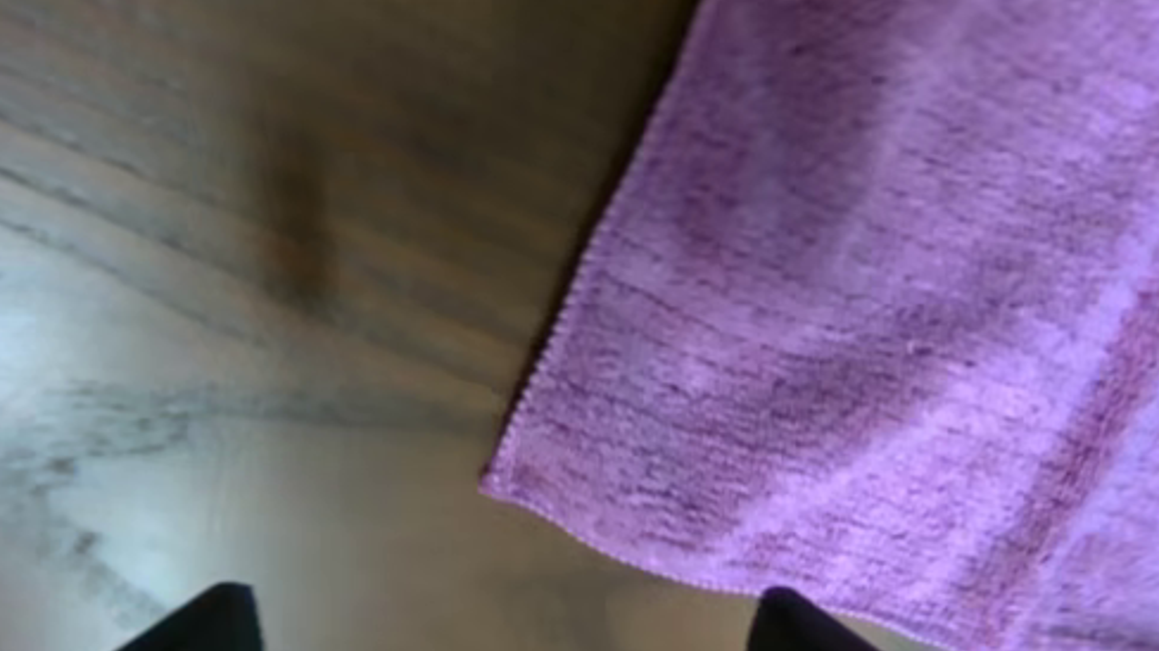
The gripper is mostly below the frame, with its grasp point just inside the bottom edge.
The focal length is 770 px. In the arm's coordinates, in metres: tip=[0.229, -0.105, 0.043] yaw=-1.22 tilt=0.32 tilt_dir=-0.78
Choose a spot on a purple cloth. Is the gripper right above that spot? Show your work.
Purple cloth: pixel (884, 400)
Going straight down, the gripper lands at: (408, 442)
Offset right in the picture ≈ 0.105 m
Offset up in the picture ≈ -0.001 m
Picture right, in the arm's axes = (cos(yaw), sin(yaw)) = (cos(-1.22), sin(-1.22)) = (0.344, -0.939)
Picture up, in the arm's axes = (-sin(yaw), cos(yaw)) = (0.939, 0.344)
Move = offset right × picture right + offset up × picture up = 0.105 × (0.344, -0.939) + (-0.001) × (0.939, 0.344) = (0.035, -0.099) m
New position = tip + move = (0.229, -0.105) + (0.035, -0.099) = (0.264, -0.204) m
Length of the move = √(0.035² + (-0.099)²) = 0.105 m
Lined up (within 0.02 m)? 0.105 ≥ 0.02, so no
